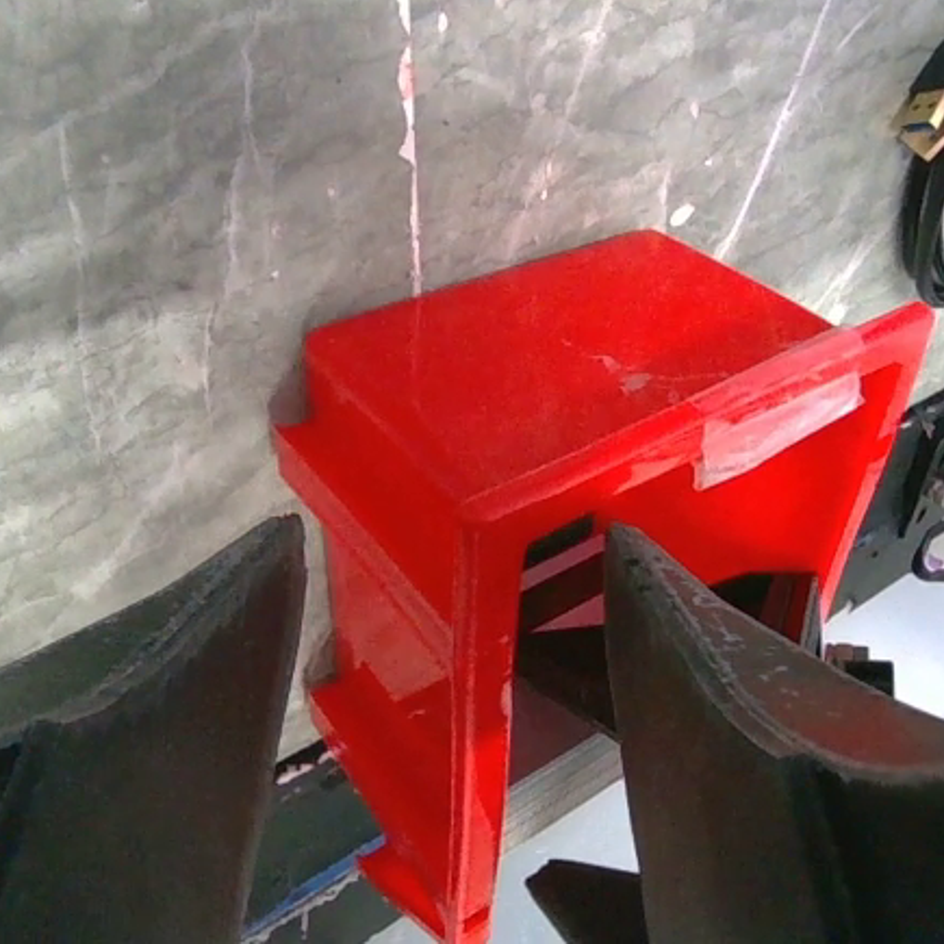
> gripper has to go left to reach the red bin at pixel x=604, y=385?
no
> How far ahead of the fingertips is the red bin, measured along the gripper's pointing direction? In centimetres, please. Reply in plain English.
Ignoring sideways offset, the red bin is ahead of the fingertips along the gripper's pointing direction by 4.0 centimeters.
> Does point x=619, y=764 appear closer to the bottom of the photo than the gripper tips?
Yes.
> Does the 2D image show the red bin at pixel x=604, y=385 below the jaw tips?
No.
